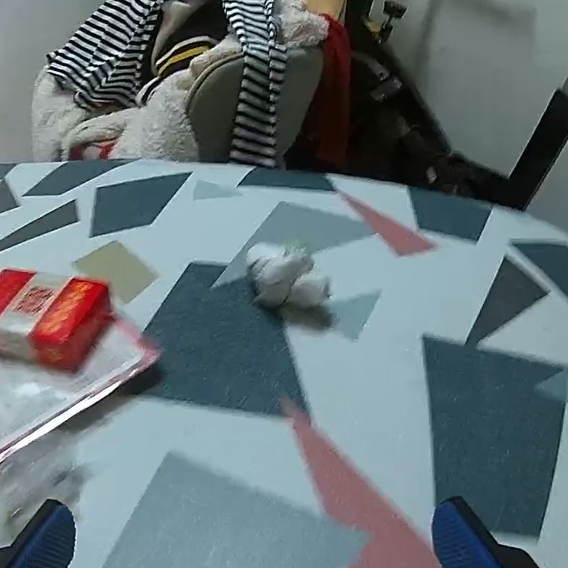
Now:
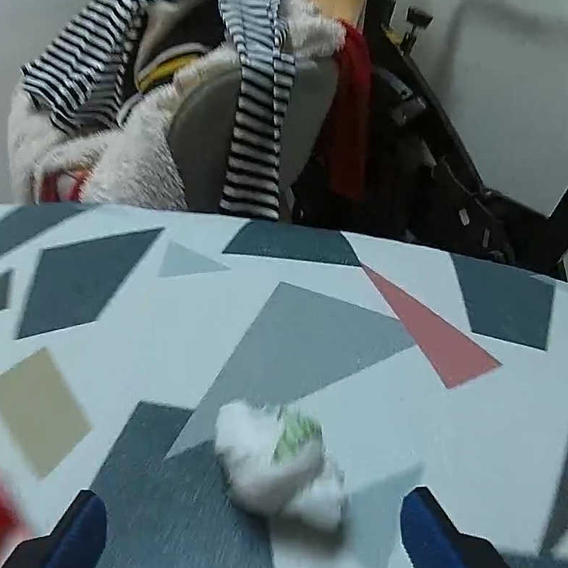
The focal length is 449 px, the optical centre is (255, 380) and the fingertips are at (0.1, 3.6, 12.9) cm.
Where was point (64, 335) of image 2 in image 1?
[129, 233]
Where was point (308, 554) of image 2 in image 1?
[308, 329]
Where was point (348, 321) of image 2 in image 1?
[329, 223]
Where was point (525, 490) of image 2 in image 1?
[454, 311]
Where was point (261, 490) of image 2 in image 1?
[274, 279]
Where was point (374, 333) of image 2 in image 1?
[348, 228]
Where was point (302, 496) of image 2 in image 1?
[300, 279]
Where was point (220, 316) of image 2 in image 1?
[240, 219]
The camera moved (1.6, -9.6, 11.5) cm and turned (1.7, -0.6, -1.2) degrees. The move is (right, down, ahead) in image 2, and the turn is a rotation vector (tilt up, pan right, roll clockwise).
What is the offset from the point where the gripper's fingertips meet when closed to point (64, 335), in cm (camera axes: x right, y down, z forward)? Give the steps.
Match in image 1: (129, 233)
Lens distortion: too large to triangulate
Depth ≈ 27.2 cm
Right of the camera ≈ -12.4 cm
Down from the camera ≈ -2.9 cm
Offset = (right, down, depth) - fingertips = (-12.4, -2.9, 27.2) - (0.1, 3.6, 12.9) = (-12.5, -6.5, 14.3) cm
Between the fingers? no
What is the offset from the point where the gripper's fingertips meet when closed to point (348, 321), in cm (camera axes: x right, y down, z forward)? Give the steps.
Match in image 1: (329, 223)
Lens distortion: too large to triangulate
Depth ≈ 28.2 cm
Right of the camera ≈ 6.0 cm
Down from the camera ≈ -3.8 cm
Offset = (right, down, depth) - fingertips = (6.0, -3.8, 28.2) - (0.1, 3.6, 12.9) = (5.9, -7.4, 15.3) cm
Between the fingers? no
